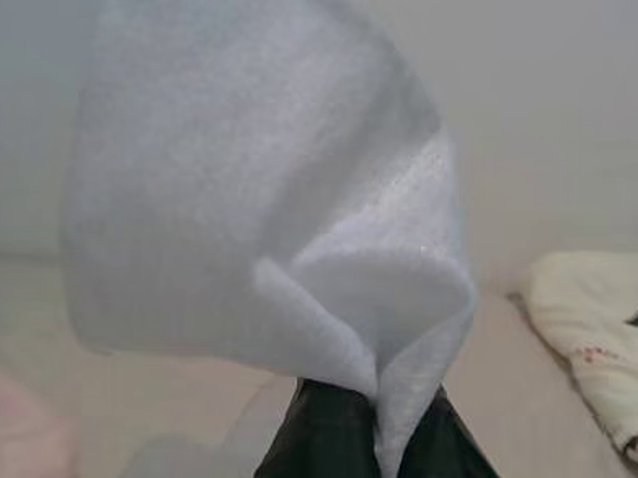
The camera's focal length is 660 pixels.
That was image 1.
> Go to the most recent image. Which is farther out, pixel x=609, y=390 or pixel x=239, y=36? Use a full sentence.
Seen from the camera, of pixel x=609, y=390 and pixel x=239, y=36 the further one is pixel x=609, y=390.
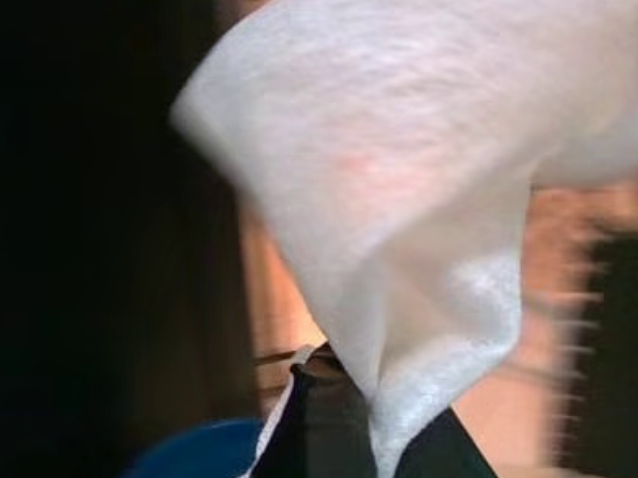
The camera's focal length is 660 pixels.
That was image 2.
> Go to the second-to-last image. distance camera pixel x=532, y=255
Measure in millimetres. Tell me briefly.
Measured from the camera, pixel x=532, y=255 is 1021 mm away.
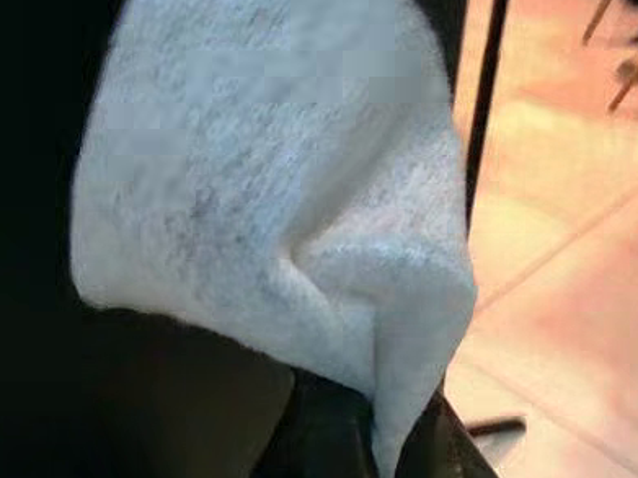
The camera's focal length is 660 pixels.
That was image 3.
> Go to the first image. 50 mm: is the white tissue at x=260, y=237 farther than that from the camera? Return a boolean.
true
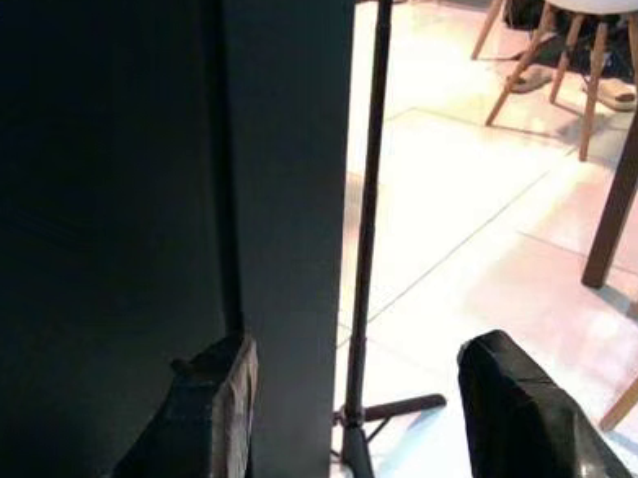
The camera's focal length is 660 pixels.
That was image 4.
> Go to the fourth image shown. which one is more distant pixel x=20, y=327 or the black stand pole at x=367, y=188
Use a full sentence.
Ranking pixel x=20, y=327 and the black stand pole at x=367, y=188 by depth, the farther comes out as the black stand pole at x=367, y=188.
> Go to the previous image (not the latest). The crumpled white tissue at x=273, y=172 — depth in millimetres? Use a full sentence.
From where the picture was taken, the crumpled white tissue at x=273, y=172 is about 70 mm away.
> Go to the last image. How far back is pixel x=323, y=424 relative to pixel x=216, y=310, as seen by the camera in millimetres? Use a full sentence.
Along the depth axis, pixel x=323, y=424 lies beyond pixel x=216, y=310 by 252 mm.
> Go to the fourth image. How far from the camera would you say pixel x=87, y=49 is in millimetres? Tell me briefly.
The range from the camera to pixel x=87, y=49 is 353 mm.
